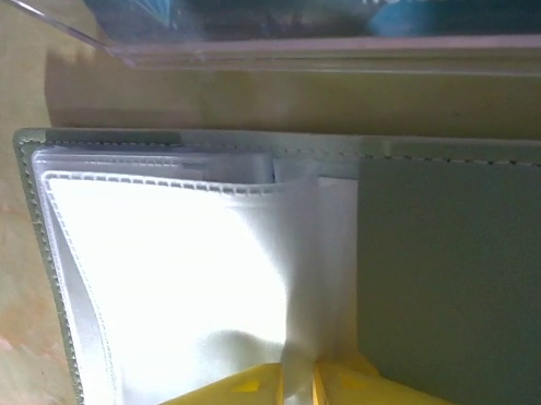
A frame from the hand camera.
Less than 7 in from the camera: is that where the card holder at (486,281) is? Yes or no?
yes
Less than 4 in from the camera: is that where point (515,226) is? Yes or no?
yes
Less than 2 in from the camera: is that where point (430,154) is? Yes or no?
no
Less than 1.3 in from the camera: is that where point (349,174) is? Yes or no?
no
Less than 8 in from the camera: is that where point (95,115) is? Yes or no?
yes
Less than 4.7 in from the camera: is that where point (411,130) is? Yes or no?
yes
